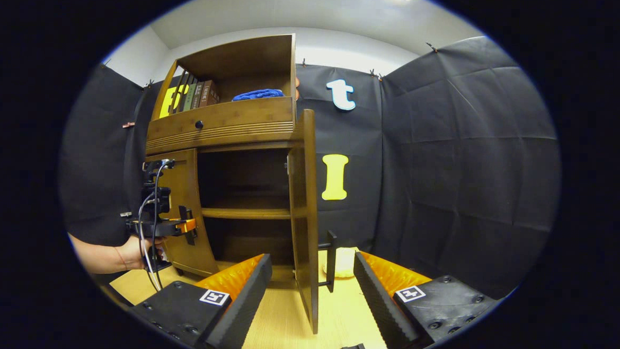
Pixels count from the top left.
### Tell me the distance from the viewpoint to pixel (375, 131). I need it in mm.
1124mm.

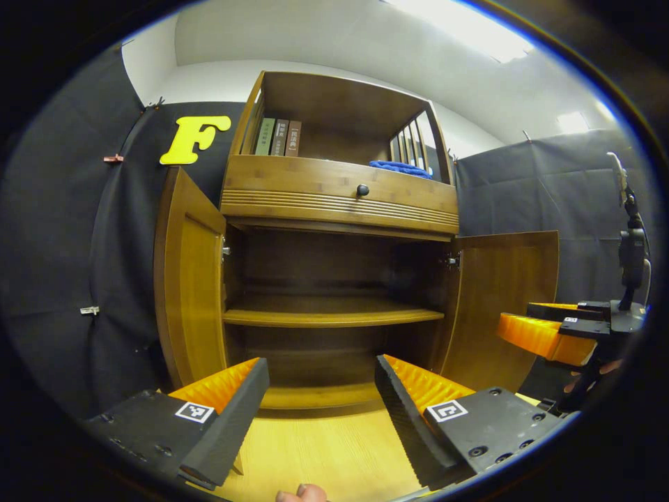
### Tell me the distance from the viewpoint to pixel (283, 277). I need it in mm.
739mm.

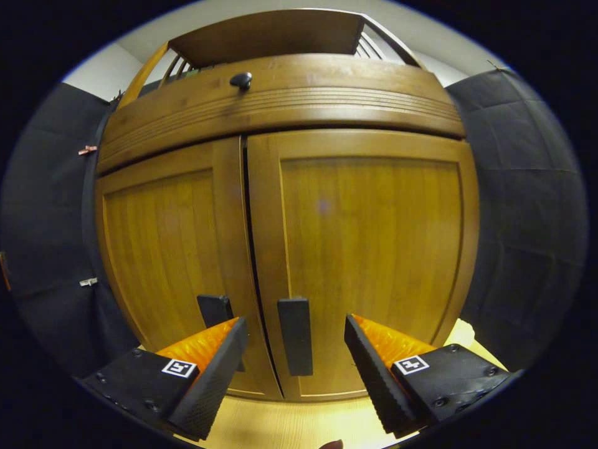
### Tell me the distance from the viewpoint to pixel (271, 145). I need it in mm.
180mm.

